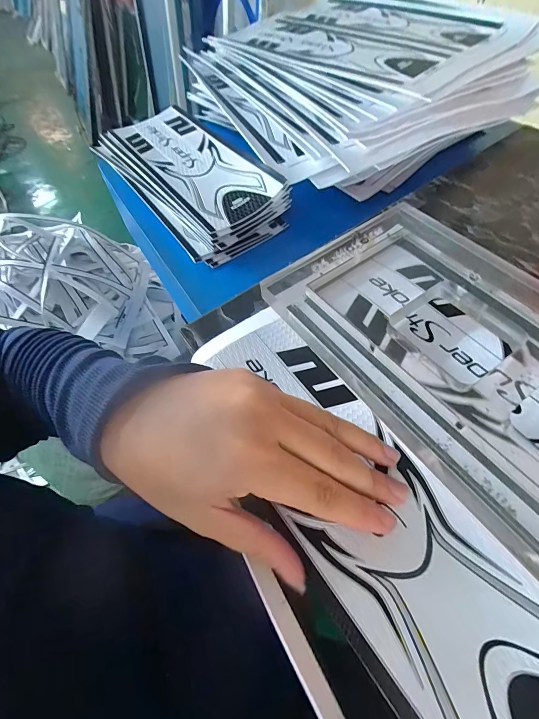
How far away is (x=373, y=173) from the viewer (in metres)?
0.36

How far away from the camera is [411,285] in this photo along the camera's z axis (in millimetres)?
262

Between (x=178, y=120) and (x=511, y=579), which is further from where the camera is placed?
(x=178, y=120)

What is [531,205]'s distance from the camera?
326mm

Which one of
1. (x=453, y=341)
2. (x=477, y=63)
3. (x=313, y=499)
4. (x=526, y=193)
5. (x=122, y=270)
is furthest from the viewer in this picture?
(x=122, y=270)

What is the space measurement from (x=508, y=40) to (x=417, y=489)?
0.53 meters

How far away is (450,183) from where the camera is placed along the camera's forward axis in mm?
352

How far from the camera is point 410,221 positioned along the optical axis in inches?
11.59

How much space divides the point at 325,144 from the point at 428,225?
13.3 cm

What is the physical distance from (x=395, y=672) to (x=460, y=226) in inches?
12.59

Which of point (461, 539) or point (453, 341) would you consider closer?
point (461, 539)

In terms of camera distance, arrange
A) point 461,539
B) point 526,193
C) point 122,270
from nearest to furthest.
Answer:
point 461,539
point 526,193
point 122,270

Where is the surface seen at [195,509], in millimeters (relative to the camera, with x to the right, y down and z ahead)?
(-36, 72, 170)

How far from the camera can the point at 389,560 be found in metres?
0.18

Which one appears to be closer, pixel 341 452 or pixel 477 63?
pixel 341 452

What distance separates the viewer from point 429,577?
0.570ft

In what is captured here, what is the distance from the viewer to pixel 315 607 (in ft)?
0.57

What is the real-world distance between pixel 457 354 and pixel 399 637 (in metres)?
0.17

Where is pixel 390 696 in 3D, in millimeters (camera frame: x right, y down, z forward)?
(53, 148, 156)

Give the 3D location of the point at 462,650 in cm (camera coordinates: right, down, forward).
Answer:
(8.6, 12.9, 15.8)

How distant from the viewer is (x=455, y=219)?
0.32 meters

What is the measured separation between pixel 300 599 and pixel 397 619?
1.81 inches

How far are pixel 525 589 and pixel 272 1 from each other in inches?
77.18
